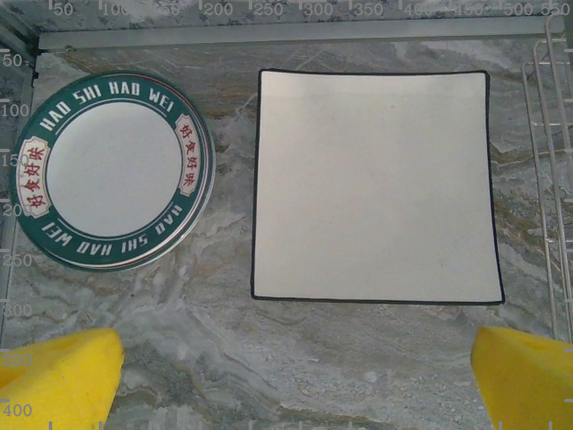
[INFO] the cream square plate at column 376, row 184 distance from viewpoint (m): 0.342
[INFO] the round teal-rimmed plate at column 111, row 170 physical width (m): 0.191
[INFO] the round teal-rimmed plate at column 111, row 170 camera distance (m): 0.334
